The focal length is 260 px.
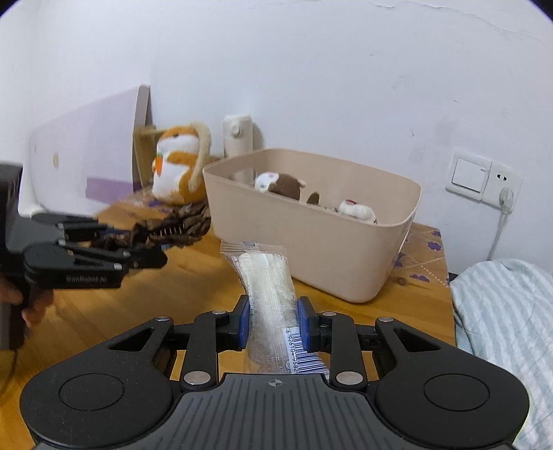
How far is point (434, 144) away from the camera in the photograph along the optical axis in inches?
16.01

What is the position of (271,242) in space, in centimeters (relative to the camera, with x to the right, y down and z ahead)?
(-0.5, -0.1, 32.7)

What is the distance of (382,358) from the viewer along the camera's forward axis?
0.251 feet

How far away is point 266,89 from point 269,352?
0.541 meters

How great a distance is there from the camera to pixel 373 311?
0.976ft

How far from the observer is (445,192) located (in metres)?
0.439

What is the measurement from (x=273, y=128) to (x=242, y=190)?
0.301 meters

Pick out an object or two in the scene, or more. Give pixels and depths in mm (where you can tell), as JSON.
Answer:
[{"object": "wall socket", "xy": [503, 183]}, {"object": "beige container", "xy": [346, 256], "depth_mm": 267}, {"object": "striped blanket", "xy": [505, 312]}, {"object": "clear plastic packet", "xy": [268, 287]}]

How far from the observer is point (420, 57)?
0.330 meters

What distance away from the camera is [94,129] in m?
0.702

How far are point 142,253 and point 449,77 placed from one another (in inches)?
21.96

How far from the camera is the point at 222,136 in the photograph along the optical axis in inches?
23.57

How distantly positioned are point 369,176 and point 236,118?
0.298m

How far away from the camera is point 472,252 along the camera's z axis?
461 millimetres

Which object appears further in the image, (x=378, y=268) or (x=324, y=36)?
(x=324, y=36)

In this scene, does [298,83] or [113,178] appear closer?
[298,83]

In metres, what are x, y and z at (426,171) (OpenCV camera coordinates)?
(0.303, -0.144, 0.440)

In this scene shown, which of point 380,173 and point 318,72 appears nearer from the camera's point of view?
point 380,173
